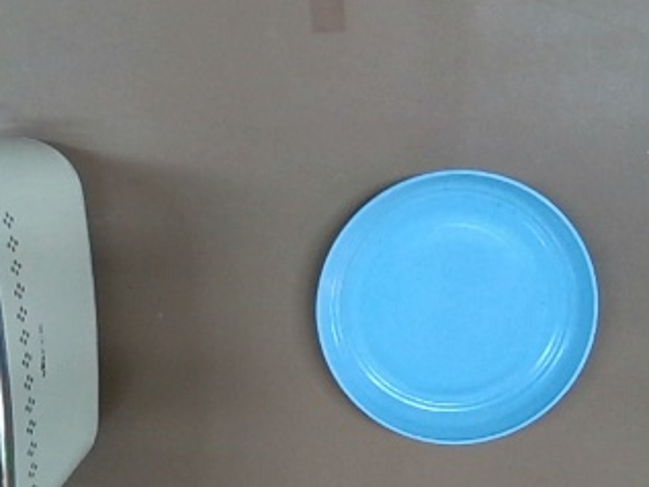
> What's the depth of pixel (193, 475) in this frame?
603 mm
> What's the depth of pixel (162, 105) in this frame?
565 mm
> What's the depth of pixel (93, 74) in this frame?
562 mm
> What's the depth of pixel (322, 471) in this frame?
601 mm
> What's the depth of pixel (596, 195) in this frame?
571 mm
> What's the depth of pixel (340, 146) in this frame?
568 mm
